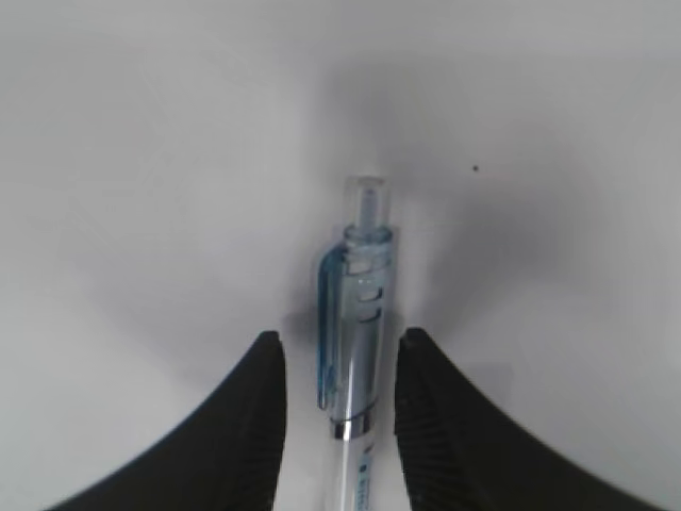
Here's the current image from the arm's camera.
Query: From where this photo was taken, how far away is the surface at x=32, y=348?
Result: 13.8 cm.
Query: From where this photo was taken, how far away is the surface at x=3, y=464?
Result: 15.5 cm.
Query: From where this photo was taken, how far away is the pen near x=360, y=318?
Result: 11.7 cm.
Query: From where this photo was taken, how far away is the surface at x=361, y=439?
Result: 12.8 cm.
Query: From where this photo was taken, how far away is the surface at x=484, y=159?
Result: 11.1 cm.
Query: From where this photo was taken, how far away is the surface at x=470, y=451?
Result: 7.2 cm.
